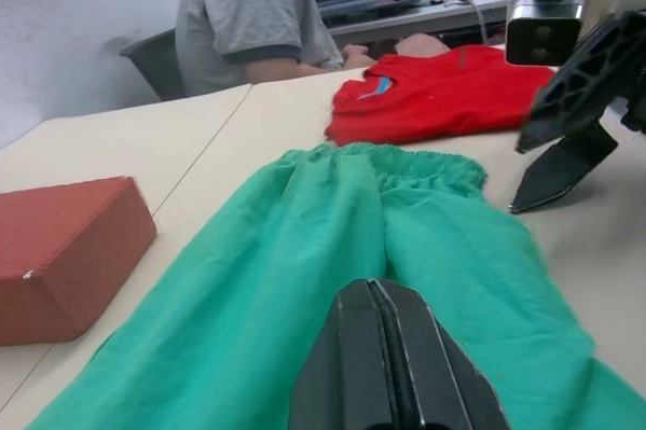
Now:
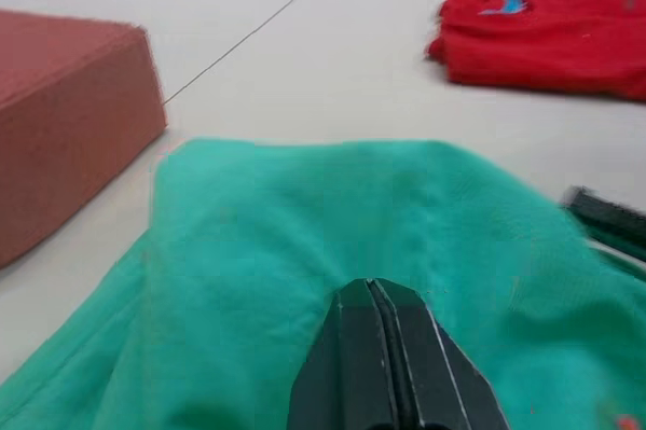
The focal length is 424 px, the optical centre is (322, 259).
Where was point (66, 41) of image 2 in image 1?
[87, 196]
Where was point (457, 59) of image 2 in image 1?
[345, 137]
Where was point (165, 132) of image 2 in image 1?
[157, 235]
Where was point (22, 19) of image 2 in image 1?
[53, 189]
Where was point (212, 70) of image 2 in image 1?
[180, 186]
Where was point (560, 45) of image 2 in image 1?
[413, 109]
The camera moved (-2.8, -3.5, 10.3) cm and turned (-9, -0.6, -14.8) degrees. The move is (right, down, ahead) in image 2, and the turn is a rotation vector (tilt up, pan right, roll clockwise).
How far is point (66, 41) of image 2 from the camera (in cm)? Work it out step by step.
Match in image 1: (87, 196)
Lens distortion: small
Corrected for the turn = (87, 196) rotated by (9, 0.6, 14.8) degrees = (115, 66)
Disparity in x = 115 - 66 = 49 px
Pixels from centre = 115 - 322 = -207 px
Depth = (focal length * move right - pixels from centre * move ahead) / disparity = (424 * (-2.8) - (-207) * 10.3) / 49 = (-1187.2 - (-2132.1)) / 49 = 944.9 / 49 = 19.3 cm
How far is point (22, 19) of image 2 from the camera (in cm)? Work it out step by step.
Match in image 1: (53, 189)
Lens distortion: too large to triangulate
Depth: about 21.4 cm
